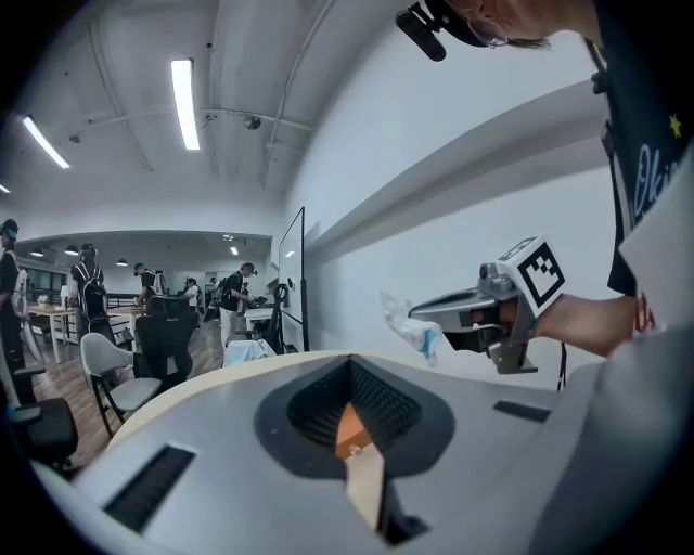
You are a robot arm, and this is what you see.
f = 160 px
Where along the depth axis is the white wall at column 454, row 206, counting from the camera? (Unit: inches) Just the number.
20.7
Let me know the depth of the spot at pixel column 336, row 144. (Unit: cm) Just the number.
106.0
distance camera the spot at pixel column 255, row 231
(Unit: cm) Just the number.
283.0
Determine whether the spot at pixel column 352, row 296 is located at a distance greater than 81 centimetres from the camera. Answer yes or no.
Yes.
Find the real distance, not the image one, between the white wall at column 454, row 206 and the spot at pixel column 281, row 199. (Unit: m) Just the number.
3.421
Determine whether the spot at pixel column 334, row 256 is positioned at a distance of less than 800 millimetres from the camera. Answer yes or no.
No.
